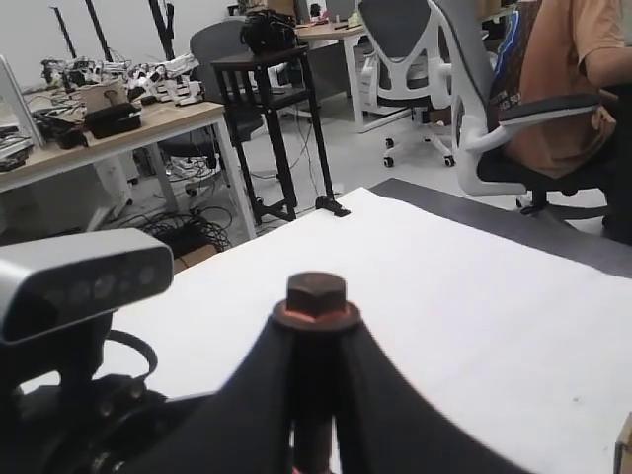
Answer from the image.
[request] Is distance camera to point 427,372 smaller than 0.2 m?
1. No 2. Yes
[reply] 1
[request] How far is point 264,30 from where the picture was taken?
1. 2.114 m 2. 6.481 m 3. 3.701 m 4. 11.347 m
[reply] 1
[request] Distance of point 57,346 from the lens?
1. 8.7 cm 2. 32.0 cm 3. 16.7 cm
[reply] 3
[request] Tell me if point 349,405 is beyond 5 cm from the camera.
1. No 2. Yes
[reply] 2
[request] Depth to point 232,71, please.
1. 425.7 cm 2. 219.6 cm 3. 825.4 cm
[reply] 2
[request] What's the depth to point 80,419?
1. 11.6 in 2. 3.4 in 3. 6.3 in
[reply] 3
